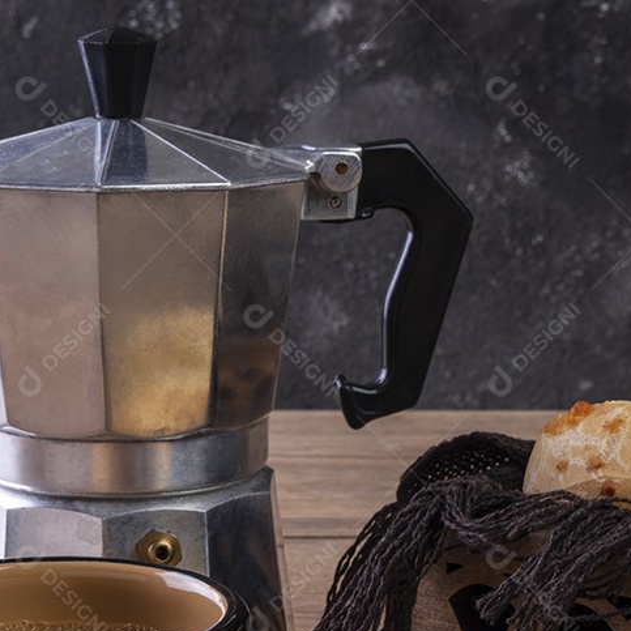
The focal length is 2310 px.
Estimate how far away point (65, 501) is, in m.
0.58
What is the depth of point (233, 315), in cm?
58.1
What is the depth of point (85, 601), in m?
0.49
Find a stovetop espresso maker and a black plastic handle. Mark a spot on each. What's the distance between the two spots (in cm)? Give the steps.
Stovetop espresso maker: pixel (149, 323), depth: about 57.2 cm
Black plastic handle: pixel (412, 276), depth: about 62.7 cm
Difference across the image: about 6.7 cm
Depth difference = 62.7 - 57.2 = 5.5 cm
Total distance = sqrt(difference across the image^2 + depth difference^2) = sqrt(6.7^2 + 5.5^2) = 8.7 cm
